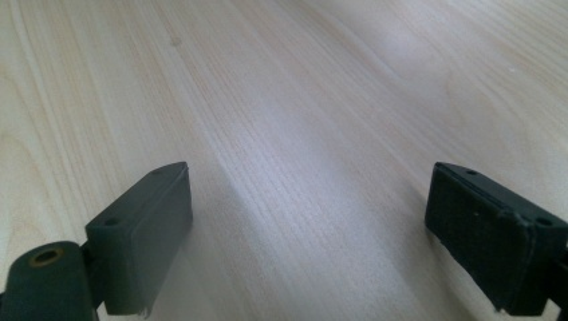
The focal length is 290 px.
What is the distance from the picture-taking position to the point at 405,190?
0.108 metres

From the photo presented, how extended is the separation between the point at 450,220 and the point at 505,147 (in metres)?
0.063

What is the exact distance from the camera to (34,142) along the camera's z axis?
0.117 m

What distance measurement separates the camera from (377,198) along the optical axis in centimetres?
10.6

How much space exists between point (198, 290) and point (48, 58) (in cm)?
13.7

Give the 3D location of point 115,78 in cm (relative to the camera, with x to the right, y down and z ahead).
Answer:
(-7.8, -3.8, 13.5)

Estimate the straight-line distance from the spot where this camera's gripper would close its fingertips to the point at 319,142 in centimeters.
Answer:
1.6

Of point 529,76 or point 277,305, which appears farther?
point 529,76

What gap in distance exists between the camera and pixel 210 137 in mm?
119

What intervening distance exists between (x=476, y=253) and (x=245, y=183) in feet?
0.241

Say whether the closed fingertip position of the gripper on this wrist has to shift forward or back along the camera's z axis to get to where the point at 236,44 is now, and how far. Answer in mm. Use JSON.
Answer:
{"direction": "forward", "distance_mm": 33}

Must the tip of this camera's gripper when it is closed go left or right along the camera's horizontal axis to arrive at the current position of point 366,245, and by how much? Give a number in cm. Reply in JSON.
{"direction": "right", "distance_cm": 1.9}

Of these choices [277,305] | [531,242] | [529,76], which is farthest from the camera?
[529,76]

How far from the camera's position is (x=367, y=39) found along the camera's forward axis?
147 millimetres

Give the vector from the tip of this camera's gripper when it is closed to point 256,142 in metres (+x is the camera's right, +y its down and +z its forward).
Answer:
(-0.020, -0.014, 0.006)

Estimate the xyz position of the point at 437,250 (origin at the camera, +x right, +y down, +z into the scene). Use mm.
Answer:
(52, 30, 97)

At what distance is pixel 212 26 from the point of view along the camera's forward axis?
0.153 m

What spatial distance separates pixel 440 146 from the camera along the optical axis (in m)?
0.116

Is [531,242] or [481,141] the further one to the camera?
[481,141]

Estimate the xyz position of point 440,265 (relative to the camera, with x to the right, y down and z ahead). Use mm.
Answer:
(51, 35, 95)

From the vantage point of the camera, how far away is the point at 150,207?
6.7cm

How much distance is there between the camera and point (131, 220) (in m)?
0.061

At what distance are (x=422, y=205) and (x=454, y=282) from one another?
0.027 m

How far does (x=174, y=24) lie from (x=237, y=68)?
0.049 m

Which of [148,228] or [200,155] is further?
[200,155]

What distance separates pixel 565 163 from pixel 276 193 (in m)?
0.113

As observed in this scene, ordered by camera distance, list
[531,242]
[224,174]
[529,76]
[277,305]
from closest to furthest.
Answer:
[531,242]
[277,305]
[224,174]
[529,76]
